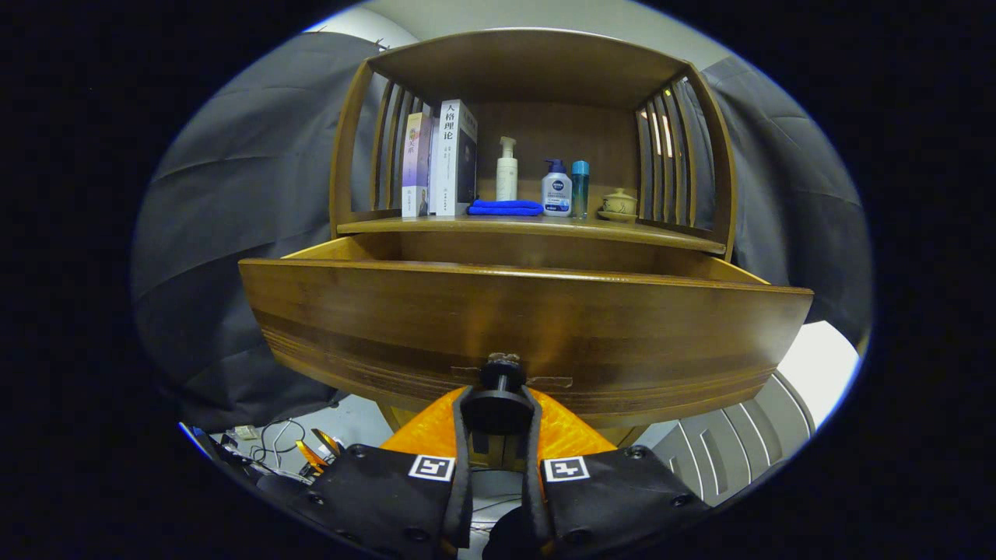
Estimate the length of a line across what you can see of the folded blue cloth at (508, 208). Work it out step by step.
True size ≈ 13.7 cm
Endpoints: (468, 208), (543, 208)
Size in pixels = 543 - 468 = 75 px
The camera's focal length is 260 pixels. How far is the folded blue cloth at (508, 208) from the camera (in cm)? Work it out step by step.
Depth = focal length * true size / size in pixels = 260 * 13.7 / 75 = 47.5 cm
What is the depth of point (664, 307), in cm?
11.7
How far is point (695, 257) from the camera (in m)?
0.28
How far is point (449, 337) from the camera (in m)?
0.14
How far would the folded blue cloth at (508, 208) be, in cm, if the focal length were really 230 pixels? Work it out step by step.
Depth = focal length * true size / size in pixels = 230 * 13.7 / 75 = 42.0 cm
